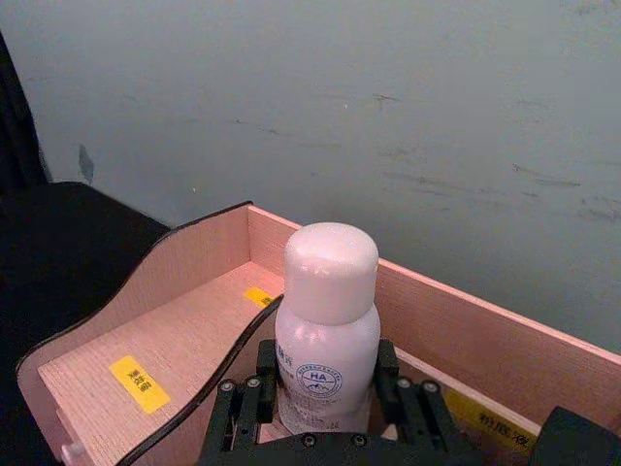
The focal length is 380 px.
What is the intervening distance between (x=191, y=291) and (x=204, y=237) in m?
0.045

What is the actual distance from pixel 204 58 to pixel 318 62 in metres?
0.155

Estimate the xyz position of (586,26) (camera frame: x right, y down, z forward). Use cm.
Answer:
(15.3, -11.4, 20.9)

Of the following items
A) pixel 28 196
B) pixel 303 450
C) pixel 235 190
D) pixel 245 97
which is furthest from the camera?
pixel 28 196

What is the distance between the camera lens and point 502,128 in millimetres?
254

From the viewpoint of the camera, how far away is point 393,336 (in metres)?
0.256

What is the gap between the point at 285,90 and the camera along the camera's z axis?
1.170ft

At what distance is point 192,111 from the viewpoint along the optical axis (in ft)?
1.495

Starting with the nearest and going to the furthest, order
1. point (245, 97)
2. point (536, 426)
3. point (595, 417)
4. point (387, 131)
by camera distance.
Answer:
point (536, 426)
point (595, 417)
point (387, 131)
point (245, 97)

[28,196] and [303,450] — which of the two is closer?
[303,450]

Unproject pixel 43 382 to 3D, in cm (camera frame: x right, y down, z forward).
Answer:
(-16.4, 9.2, 23.4)

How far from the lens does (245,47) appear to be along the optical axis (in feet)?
1.203

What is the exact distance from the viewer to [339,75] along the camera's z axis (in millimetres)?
315

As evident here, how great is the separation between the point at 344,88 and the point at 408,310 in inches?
7.40

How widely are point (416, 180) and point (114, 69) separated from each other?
460 millimetres

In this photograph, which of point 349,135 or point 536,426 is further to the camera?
point 349,135

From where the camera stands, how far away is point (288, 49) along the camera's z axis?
0.337 metres

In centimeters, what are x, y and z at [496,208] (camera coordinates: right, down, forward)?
(13.6, -1.8, 27.5)

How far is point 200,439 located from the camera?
0.197 metres

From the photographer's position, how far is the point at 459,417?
170 mm

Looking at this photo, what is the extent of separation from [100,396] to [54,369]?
4.1 centimetres

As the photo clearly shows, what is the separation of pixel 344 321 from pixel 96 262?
1.512ft
